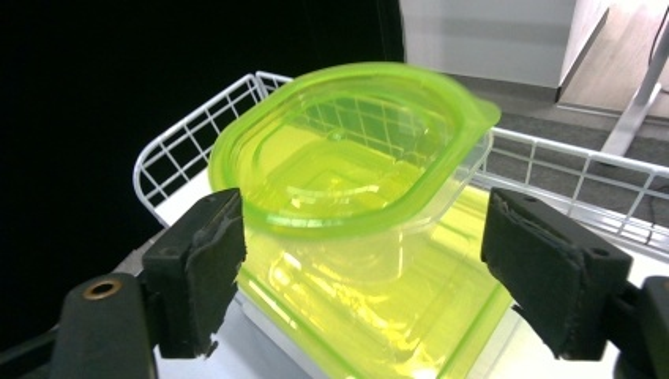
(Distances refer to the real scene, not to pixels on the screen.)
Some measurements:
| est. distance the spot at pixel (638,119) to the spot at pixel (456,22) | 817 millimetres |
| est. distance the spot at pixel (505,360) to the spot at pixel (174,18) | 1201 millimetres |
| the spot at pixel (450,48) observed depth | 1683 millimetres |
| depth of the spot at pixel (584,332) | 67 millimetres |
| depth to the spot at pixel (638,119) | 1261 millimetres |
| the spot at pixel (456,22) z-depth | 1571 millimetres |
